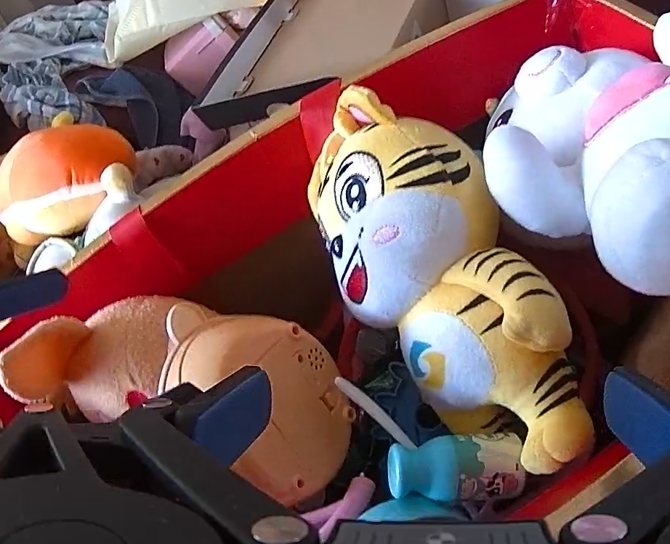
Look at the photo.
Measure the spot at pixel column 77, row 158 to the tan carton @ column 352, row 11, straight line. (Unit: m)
They're about 0.396 meters apart.
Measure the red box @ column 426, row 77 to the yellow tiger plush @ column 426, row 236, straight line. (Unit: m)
They're about 0.148 meters apart.
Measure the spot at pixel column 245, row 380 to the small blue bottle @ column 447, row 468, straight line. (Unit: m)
They're about 0.140 meters apart.
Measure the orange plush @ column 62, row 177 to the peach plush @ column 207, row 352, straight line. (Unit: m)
They're about 0.419 meters apart.
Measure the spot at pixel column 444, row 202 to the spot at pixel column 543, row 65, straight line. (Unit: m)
They're about 0.099 meters apart.
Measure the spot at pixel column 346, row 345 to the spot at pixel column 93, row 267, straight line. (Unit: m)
They're about 0.173 meters apart.
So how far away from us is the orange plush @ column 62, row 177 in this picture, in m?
The camera is 0.565 meters from the orange plush @ column 62, row 177.
